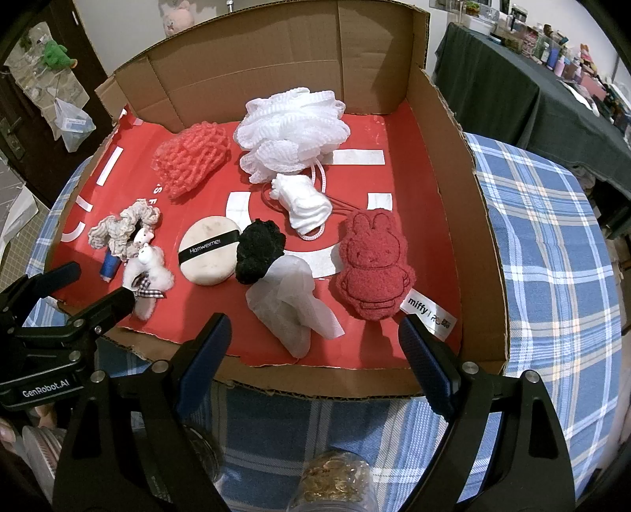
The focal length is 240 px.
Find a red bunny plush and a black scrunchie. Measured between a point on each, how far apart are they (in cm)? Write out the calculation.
Red bunny plush: pixel (370, 264), depth ≈ 13.3 cm
Black scrunchie: pixel (258, 252), depth ≈ 14.5 cm
Offset in the image plane ≈ 6.5 cm
Depth offset = 14.5 - 13.3 = 1.2 cm
Distance = √(offset in the image plane² + depth offset²) = √(6.5² + 1.2²) = 6.6 cm
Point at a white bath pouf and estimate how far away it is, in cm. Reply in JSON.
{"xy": [292, 126], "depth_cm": 15.4}
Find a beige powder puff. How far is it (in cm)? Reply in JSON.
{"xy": [207, 252], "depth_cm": 16.6}
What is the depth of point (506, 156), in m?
0.205
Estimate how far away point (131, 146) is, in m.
0.230
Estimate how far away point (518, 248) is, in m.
0.155
